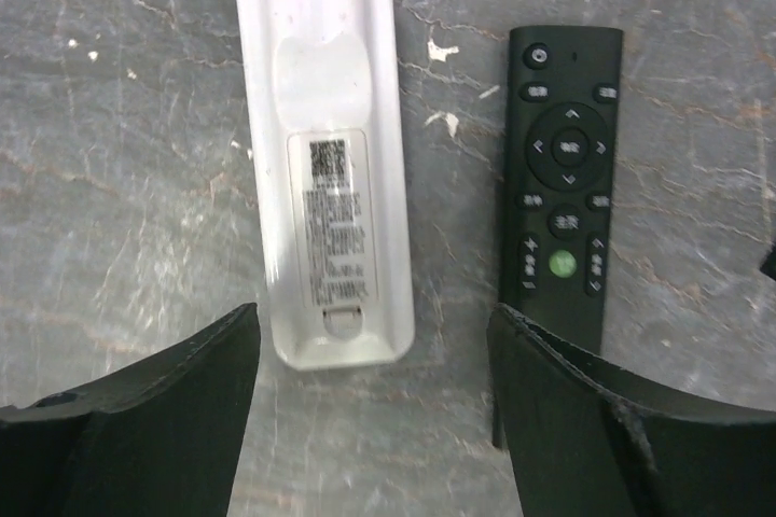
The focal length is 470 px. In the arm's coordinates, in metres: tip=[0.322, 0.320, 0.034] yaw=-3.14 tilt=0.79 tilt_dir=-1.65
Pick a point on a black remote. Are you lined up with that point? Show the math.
Black remote: pixel (564, 58)
Where the gripper would land if it went straight down: (373, 309)
Gap right in the image ≈ 0.063 m
Gap up in the image ≈ 0.082 m
Image right, in the arm's axes = (cos(yaw), sin(yaw)) = (cos(-3.14), sin(-3.14)) = (-1.000, -0.002)
Image up, in the arm's axes = (-sin(yaw), cos(yaw)) = (0.002, -1.000)
Move = gap right × image right + gap up × image up = 0.063 × (-1.000, -0.002) + 0.082 × (0.002, -1.000) = (-0.063, -0.082) m
Target = tip + move = (0.322, 0.320) + (-0.063, -0.082) = (0.259, 0.238) m
Distance to move = √((-0.063)² + (-0.082)²) = 0.103 m
Lined up (within 0.02 m)? 0.103 ≥ 0.02, so no
